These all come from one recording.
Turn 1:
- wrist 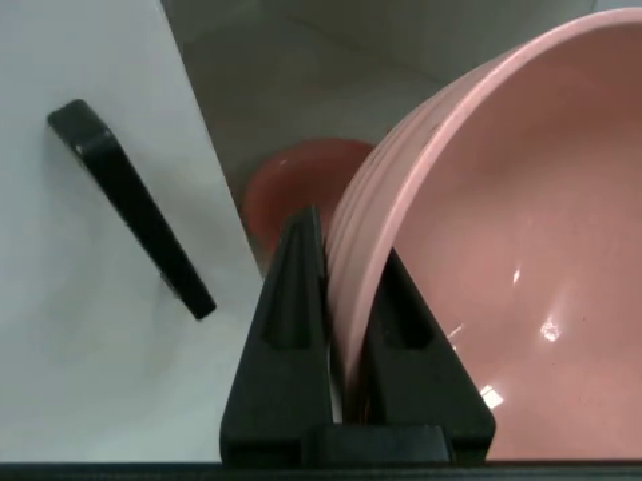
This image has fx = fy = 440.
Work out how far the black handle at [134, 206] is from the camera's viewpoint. 12.9 cm
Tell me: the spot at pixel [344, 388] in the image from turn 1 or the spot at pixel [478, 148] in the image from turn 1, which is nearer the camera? The spot at pixel [344, 388] in the image from turn 1
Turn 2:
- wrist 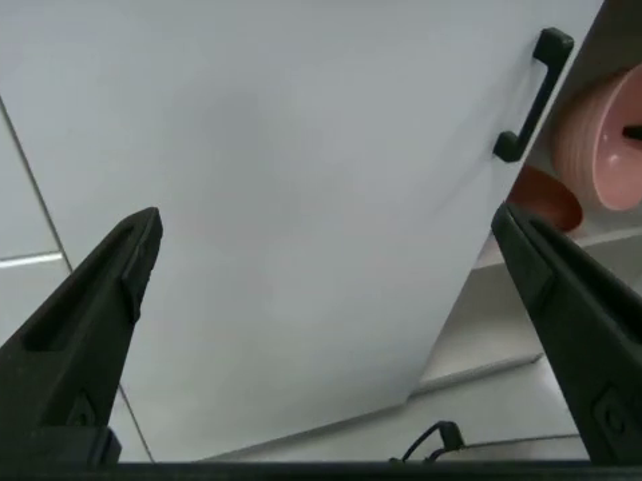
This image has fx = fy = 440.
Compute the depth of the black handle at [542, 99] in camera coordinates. 32.9 cm
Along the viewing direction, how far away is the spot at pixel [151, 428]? 48.3 cm
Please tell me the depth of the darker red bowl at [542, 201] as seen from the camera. 59.8 cm
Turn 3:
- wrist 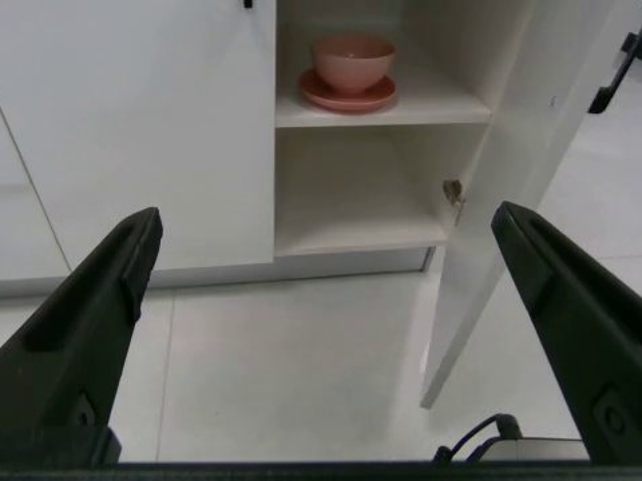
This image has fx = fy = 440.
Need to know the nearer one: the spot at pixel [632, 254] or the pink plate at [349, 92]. The pink plate at [349, 92]
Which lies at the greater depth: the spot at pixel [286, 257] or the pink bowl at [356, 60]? The spot at pixel [286, 257]
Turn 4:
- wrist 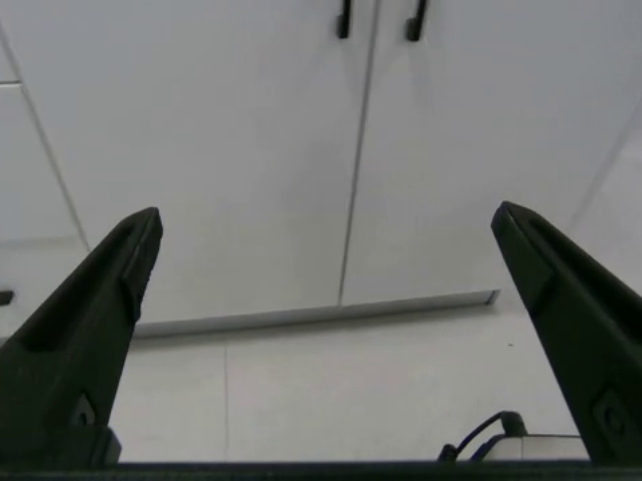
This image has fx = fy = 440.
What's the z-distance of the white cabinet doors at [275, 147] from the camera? 56.7 cm
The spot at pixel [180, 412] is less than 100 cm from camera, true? Yep
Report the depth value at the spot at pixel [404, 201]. 65.8 cm
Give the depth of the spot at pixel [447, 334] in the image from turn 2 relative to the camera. 76.7 cm
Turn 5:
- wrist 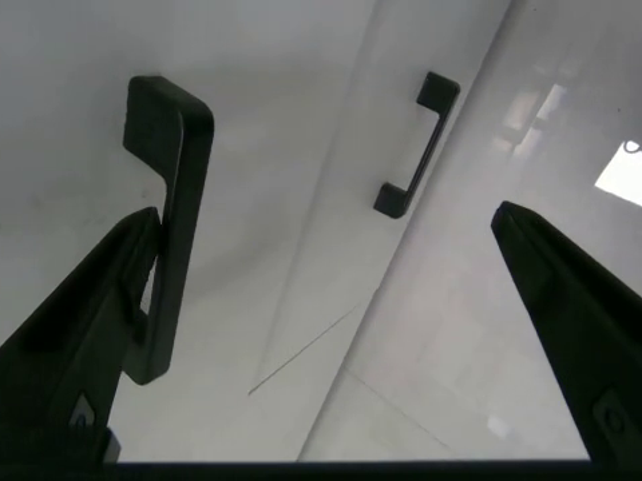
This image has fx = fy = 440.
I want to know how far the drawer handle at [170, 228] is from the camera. 11.3 cm
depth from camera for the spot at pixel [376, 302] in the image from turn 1 8.6 cm
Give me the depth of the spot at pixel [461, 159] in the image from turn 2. 35.9 cm
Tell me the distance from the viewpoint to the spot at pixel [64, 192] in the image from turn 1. 13.8 cm
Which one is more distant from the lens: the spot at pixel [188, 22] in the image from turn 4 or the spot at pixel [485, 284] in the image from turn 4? The spot at pixel [485, 284] in the image from turn 4
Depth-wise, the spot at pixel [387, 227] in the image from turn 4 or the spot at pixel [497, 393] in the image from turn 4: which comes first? The spot at pixel [387, 227] in the image from turn 4
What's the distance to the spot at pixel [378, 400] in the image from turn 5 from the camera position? 64.3 cm
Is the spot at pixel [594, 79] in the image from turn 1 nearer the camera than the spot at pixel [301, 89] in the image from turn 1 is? Yep
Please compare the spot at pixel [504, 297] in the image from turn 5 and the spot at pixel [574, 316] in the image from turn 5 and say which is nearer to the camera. The spot at pixel [574, 316] in the image from turn 5
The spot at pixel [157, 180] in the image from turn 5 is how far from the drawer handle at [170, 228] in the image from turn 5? 3.1 cm
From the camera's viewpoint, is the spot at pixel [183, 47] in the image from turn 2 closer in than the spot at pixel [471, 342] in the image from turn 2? Yep
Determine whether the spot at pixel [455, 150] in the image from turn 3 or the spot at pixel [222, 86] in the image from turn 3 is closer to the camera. The spot at pixel [222, 86] in the image from turn 3
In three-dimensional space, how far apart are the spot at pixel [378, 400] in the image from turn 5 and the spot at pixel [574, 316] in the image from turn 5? 59.0 cm
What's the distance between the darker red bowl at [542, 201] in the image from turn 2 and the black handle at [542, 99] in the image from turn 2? 30.3 cm
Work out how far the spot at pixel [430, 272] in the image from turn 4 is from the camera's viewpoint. 78.2 cm
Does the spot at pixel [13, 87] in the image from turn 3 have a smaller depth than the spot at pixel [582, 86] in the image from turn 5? Nope
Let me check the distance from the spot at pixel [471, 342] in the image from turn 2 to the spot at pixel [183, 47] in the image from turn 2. 68.6 cm
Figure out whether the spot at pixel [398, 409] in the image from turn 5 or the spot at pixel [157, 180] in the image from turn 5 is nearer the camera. The spot at pixel [157, 180] in the image from turn 5
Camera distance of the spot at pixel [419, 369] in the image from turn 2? 62.0 cm
